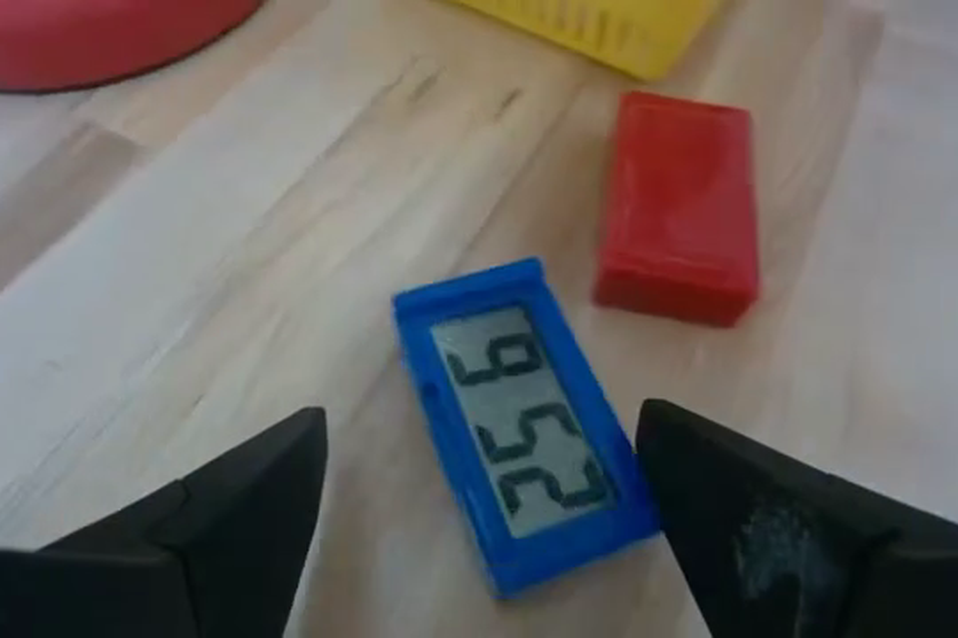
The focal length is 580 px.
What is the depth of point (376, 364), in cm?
13.5
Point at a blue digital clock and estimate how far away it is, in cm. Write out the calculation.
Pixel: (526, 422)
Edges: (460, 277), (582, 564)
Apparent size = sqrt((582 - 460)^2 + (564 - 277)^2) = 312 px
Physical size ≈ 6.1 cm
Depth = focal length * physical size / apparent size = 580 * 6.1 / 312 = 11.3 cm
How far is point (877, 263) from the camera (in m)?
0.147
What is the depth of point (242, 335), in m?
0.139
